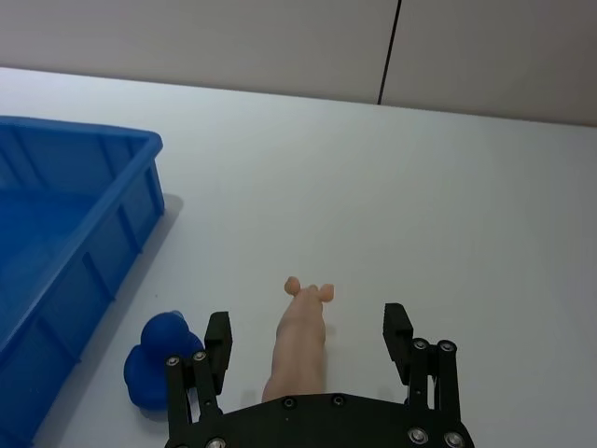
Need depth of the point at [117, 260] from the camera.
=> Around 10.3 inches
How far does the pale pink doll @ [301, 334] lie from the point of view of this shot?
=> Around 7.8 inches
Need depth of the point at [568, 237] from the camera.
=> Around 13.3 inches
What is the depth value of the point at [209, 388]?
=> Around 5.3 inches
